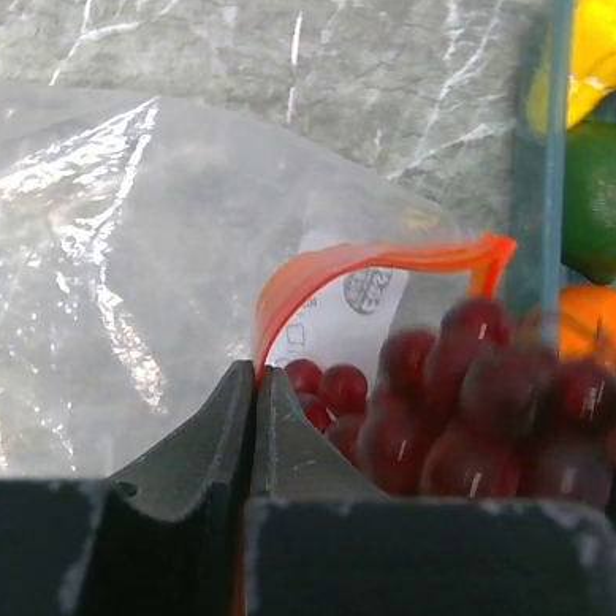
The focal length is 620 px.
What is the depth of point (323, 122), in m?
0.34
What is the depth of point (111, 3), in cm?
31.3
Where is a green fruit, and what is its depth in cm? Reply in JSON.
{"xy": [613, 186], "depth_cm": 31.6}
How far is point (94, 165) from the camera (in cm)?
31.5
